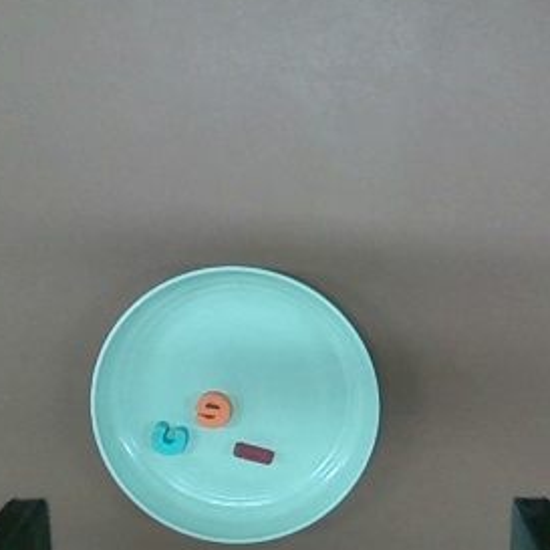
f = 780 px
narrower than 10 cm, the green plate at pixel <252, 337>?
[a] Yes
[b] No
[b] No

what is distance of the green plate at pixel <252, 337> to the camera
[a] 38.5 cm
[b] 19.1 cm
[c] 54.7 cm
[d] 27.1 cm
[c] 54.7 cm

